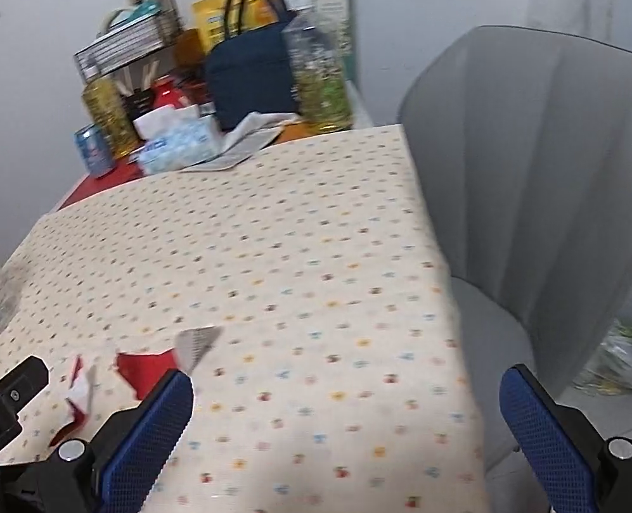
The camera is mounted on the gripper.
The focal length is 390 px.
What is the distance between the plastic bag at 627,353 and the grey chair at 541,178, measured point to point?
59.8 cm
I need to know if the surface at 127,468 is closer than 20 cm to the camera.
Yes
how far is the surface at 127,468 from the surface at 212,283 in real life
31.1 cm
